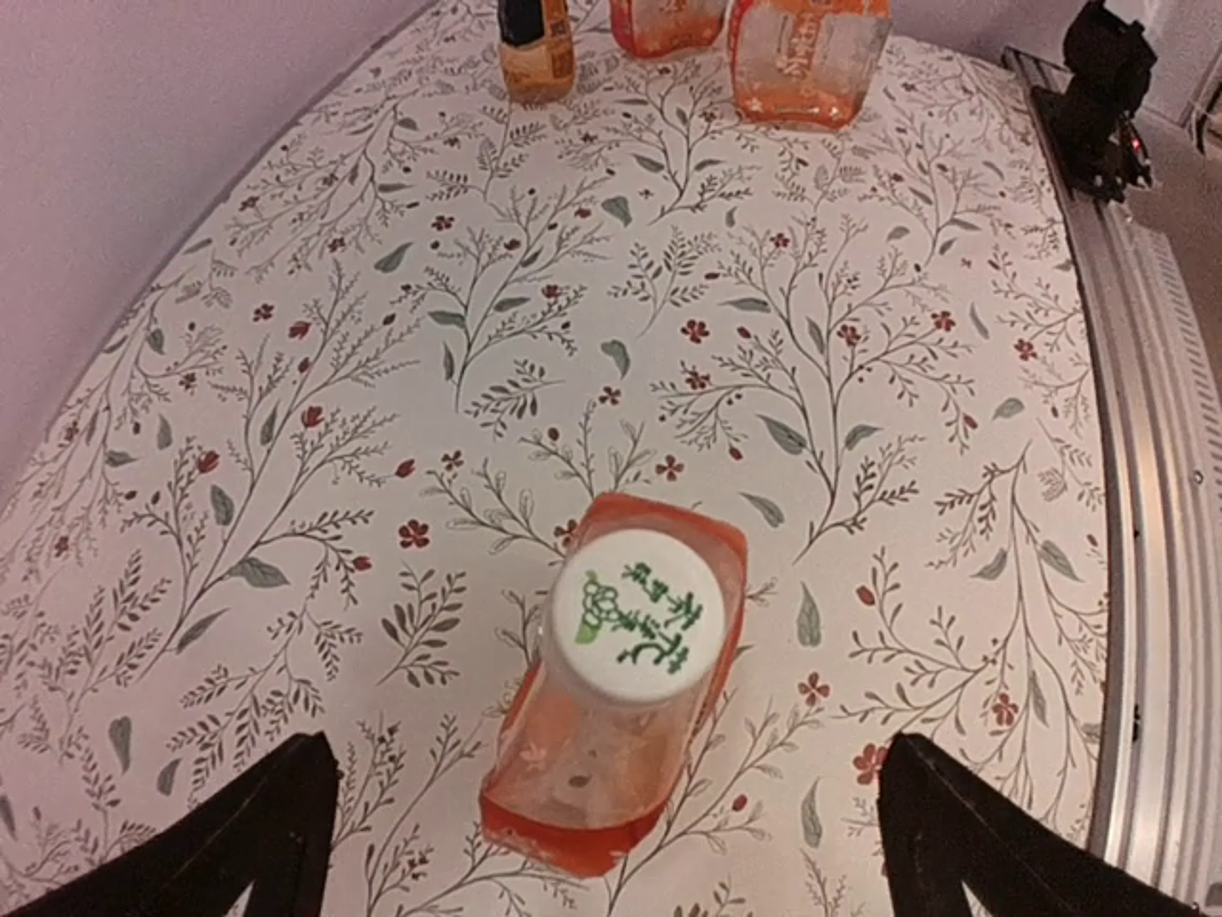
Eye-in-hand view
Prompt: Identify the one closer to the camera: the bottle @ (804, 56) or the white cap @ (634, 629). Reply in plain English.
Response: The white cap, by the look of it.

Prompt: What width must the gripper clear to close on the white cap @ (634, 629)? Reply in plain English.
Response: About 29mm.

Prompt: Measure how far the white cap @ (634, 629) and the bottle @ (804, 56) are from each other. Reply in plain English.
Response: approx 501mm

